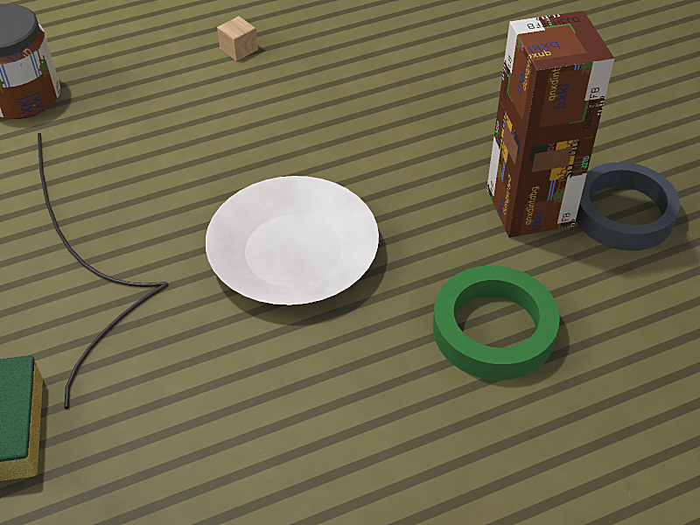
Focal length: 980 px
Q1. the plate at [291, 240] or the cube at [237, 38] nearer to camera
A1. plate

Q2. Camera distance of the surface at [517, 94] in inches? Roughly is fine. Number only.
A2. 34

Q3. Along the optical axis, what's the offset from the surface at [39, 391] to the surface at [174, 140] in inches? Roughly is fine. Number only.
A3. 9

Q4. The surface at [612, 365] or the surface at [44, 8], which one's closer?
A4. surface at [612, 365]

